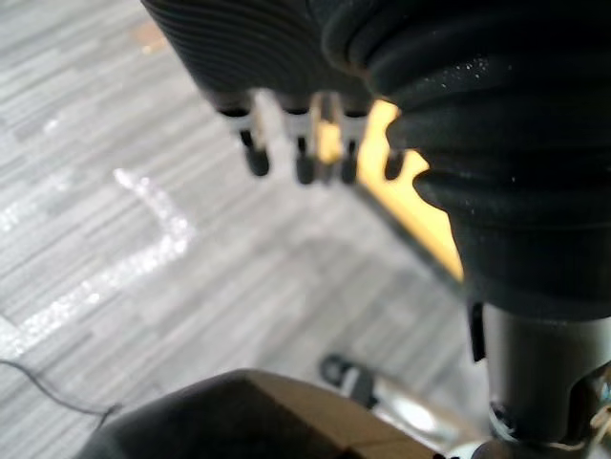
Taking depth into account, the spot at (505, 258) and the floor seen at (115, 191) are 73.7 cm apart.
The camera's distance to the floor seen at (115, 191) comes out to 62.2 cm.
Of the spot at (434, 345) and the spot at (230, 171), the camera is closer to the spot at (434, 345).
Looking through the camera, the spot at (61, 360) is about 50.3 cm away.
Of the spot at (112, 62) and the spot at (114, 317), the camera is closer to the spot at (114, 317).
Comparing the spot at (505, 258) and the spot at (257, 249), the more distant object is the spot at (257, 249).
